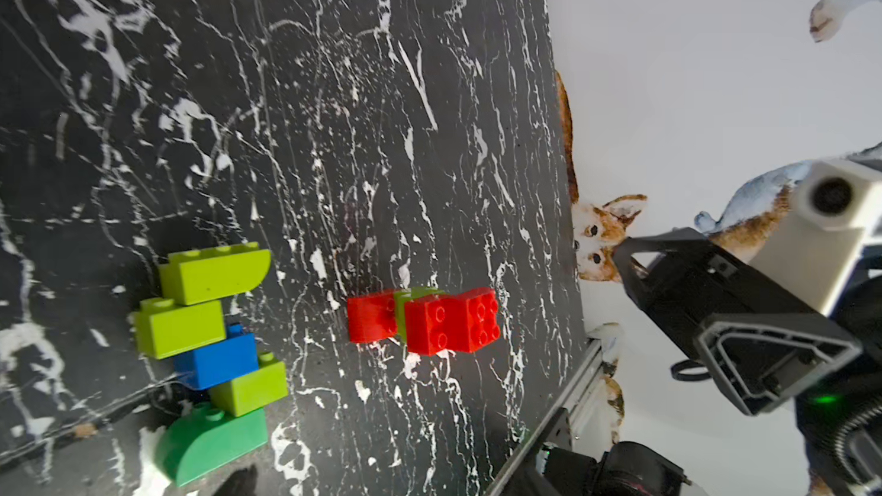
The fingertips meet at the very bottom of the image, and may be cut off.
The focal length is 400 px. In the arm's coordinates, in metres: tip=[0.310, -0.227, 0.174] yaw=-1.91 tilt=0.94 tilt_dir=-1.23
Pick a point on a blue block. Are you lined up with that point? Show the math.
Blue block: at (215, 358)
Spot straight below the gripper: (159, 387)
Gap right in the image ≈ 0.014 m
Gap up in the image ≈ 0.015 m
Image right, in the arm's axes = (cos(yaw), sin(yaw)) = (cos(-1.91), sin(-1.91)) = (-0.333, -0.943)
Image up, in the arm's axes = (-sin(yaw), cos(yaw)) = (0.943, -0.333)
Move = gap right × image right + gap up × image up = 0.014 × (-0.333, -0.943) + 0.015 × (0.943, -0.333) = (0.009, -0.018) m
New position = tip + move = (0.310, -0.227) + (0.009, -0.018) = (0.319, -0.245) m
Distance to move = √(0.009² + (-0.018)²) = 0.02012 m
Lined up (within 0.02 m)? 0.02012 ≥ 0.02, so no
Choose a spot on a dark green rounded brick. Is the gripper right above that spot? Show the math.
Dark green rounded brick: at (212, 441)
Spot straight below the gripper: (159, 387)
Gap right in the image ≈ 0.014 m
Gap up in the image ≈ -0.022 m
Image right, in the arm's axes = (cos(yaw), sin(yaw)) = (cos(-1.91), sin(-1.91)) = (-0.333, -0.943)
Image up, in the arm's axes = (-sin(yaw), cos(yaw)) = (0.943, -0.333)
Move = gap right × image right + gap up × image up = 0.014 × (-0.333, -0.943) + (-0.022) × (0.943, -0.333) = (-0.025, -0.006) m
New position = tip + move = (0.310, -0.227) + (-0.025, -0.006) = (0.285, -0.233) m
Distance to move = √((-0.025)² + (-0.006)²) = 0.026 m
Lined up (within 0.02 m)? 0.026 ≥ 0.02, so no
